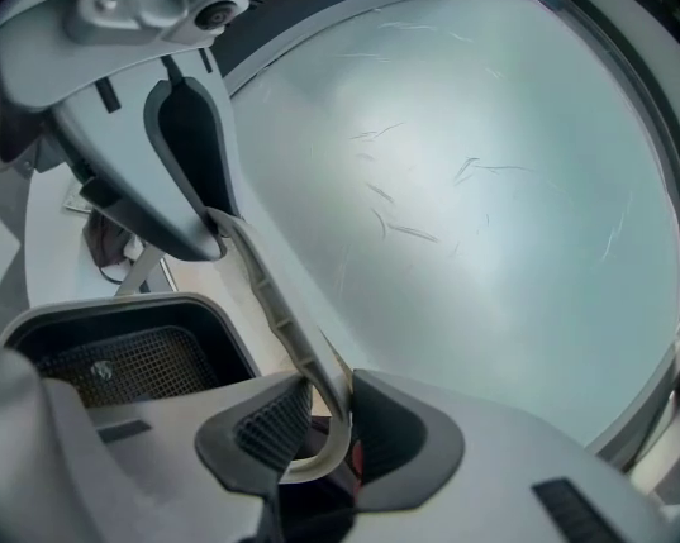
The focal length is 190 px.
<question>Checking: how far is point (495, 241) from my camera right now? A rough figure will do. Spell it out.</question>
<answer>Twenty-seven centimetres</answer>
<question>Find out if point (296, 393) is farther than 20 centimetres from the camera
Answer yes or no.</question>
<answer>No</answer>
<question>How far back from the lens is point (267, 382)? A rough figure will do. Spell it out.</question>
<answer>Eight centimetres</answer>
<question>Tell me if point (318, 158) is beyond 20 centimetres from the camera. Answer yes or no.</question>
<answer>Yes</answer>
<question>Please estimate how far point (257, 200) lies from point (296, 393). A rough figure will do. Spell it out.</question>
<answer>Thirty-six centimetres</answer>
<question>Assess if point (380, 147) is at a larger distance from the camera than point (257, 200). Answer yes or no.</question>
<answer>No</answer>
